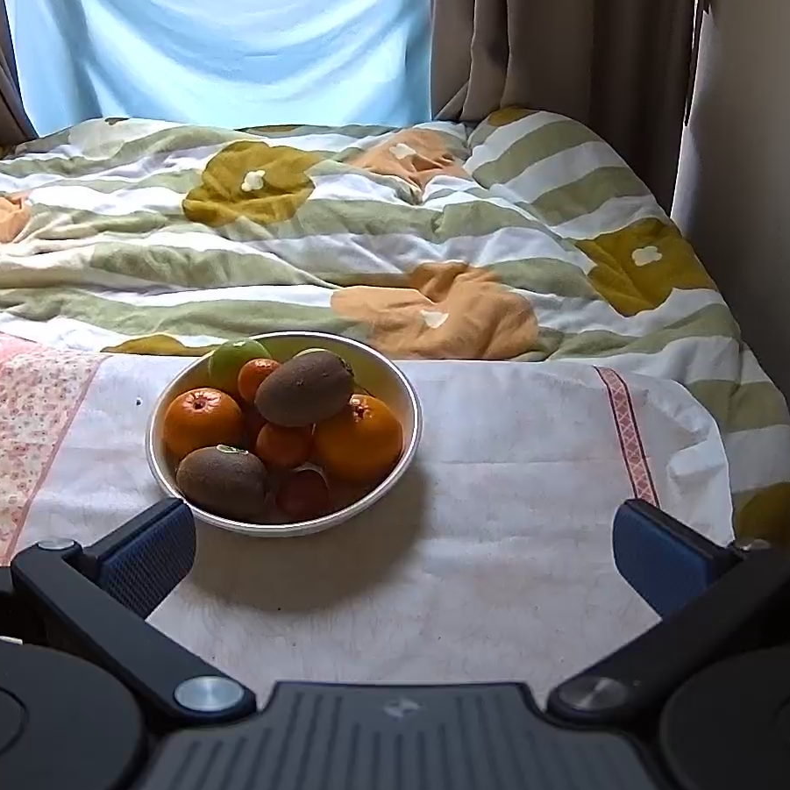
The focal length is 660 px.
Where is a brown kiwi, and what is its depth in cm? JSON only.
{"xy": [313, 386], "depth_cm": 42.0}
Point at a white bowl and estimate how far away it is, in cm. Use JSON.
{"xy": [377, 374], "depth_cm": 51.8}
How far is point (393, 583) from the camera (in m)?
0.400
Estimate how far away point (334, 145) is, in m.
1.369
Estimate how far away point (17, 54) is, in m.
1.491
